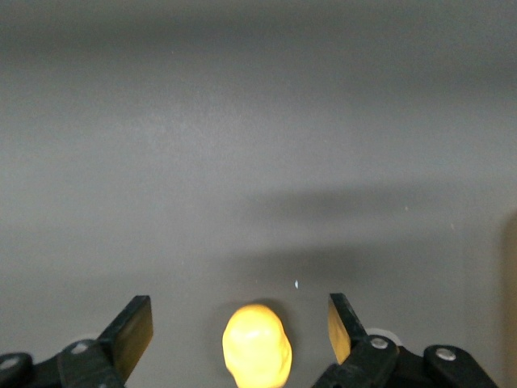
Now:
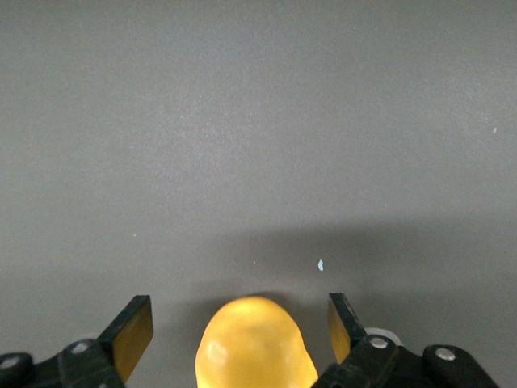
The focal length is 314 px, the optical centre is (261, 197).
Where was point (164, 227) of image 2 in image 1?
[201, 260]
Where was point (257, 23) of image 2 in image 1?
[263, 134]
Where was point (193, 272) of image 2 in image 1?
[219, 286]
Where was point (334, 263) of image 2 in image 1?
[305, 284]
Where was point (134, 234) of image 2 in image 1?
[182, 263]
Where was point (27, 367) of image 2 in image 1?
on the gripper
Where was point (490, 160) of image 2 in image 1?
[403, 227]
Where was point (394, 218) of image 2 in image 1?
[342, 259]
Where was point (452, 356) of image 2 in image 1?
on the gripper
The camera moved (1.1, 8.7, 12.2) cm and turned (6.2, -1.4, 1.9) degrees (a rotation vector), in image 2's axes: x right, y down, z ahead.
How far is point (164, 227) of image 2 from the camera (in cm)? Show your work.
Same point in image 1: (201, 260)
Lens distortion: small
Without the rotation = (201, 260) rotated by (-6.2, 1.4, -1.9) degrees = (210, 298)
Shift in y = 298 - 227 = 71 px
Pixels from centre = 298 - 197 = 101 px
Depth = (focal length * move down - pixels from centre * move ahead) / shift = (314 * 8.7 - 101 * 12.2) / 71 = (2731.8 - 1232.2) / 71 = 1499.6 / 71 = 21.1 cm
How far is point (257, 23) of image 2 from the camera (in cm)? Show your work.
Same point in image 1: (263, 134)
Lens distortion: small
Without the rotation = (263, 134) rotated by (-6.2, 1.4, -1.9) degrees = (269, 169)
Shift in y = 169 - 23 = 146 px
Pixels from centre = 169 - 197 = -28 px
Depth = (focal length * move down - pixels from centre * move ahead) / shift = (314 * 8.7 - (-28) * 12.2) / 146 = (2731.8 - (-341.6)) / 146 = 3073.4 / 146 = 21.1 cm
